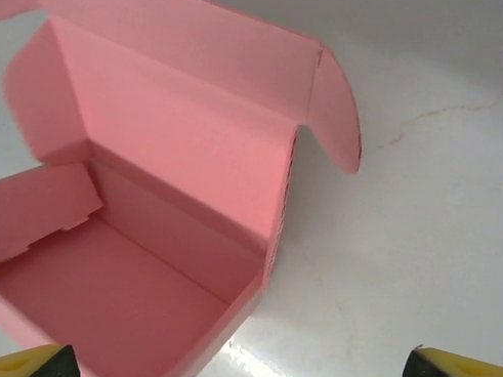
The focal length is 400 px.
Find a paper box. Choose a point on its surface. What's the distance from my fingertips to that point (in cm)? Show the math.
Where the fingertips would meet: at (240, 366), depth: about 9.4 cm
Paper box: at (160, 103), depth: about 20.0 cm
Ahead = object depth - fingertip depth = 20.0 - 9.4 = 10.6 cm
Right of the fingertips: about -3.8 cm
Down from the fingertips: about -9.2 cm
Distance = sqrt(ahead^2 + right^2 + down^2) = sqrt(10.6^2 + (-3.8)^2 + (-9.2)^2) = 14.5 cm
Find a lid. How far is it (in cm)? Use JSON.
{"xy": [194, 89], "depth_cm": 18.0}
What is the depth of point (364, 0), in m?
0.213
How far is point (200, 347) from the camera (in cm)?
18.4
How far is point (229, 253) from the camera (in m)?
0.240
